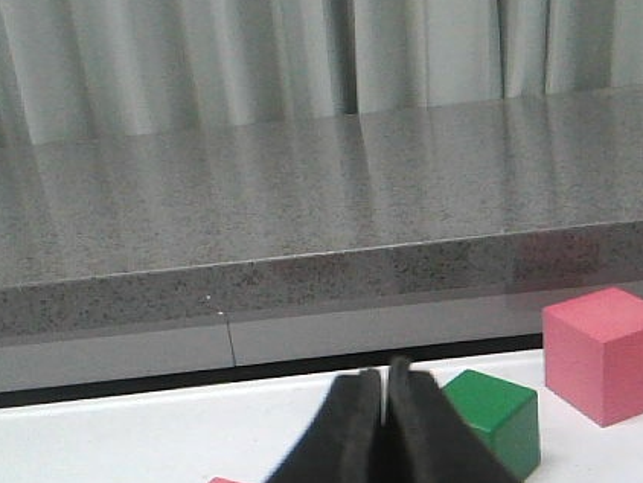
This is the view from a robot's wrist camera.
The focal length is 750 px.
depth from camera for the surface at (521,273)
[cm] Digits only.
53.2
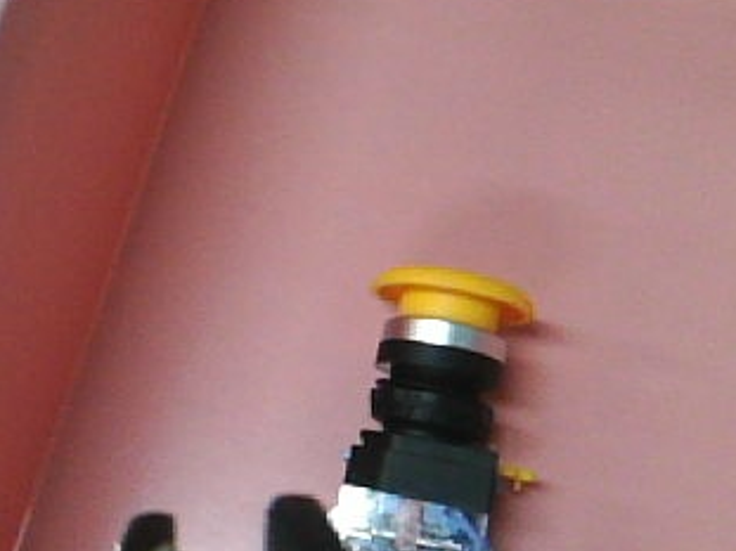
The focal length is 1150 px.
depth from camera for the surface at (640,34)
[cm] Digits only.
31.8
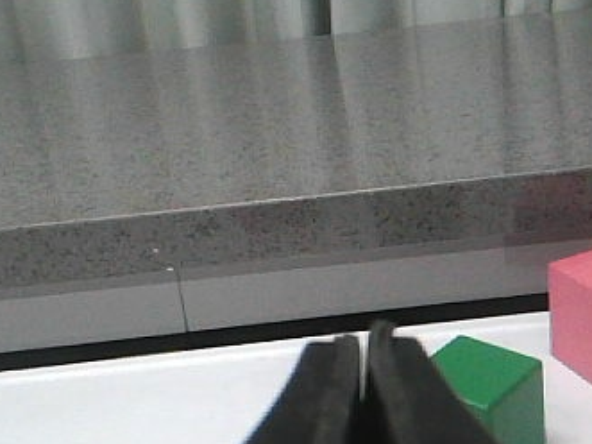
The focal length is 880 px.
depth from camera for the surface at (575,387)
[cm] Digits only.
47.2
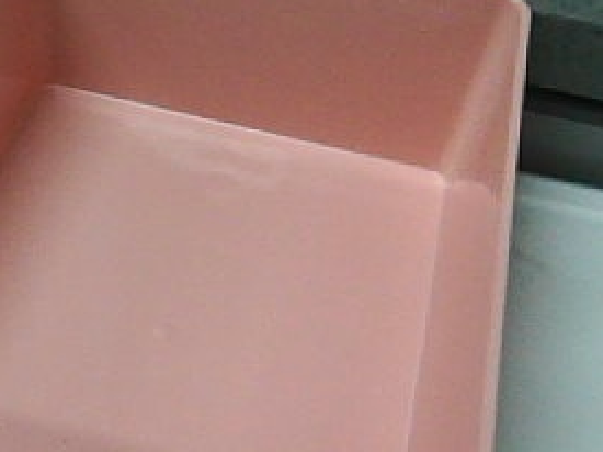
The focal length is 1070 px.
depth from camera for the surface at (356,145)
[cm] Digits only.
55.0
